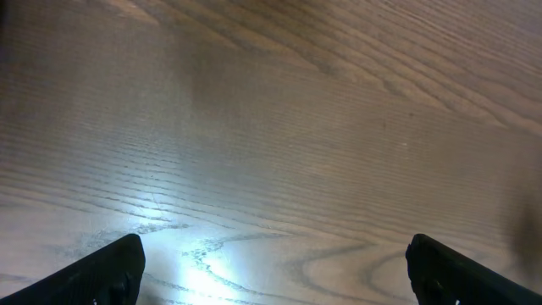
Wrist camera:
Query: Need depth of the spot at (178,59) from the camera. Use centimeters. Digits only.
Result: 25.5
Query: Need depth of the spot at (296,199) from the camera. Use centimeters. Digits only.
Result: 30.5
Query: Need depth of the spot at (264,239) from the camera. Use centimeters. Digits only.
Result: 30.2
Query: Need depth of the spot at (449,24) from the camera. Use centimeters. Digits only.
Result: 32.6
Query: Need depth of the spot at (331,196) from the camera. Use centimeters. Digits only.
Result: 31.6
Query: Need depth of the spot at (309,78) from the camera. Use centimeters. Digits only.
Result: 29.0
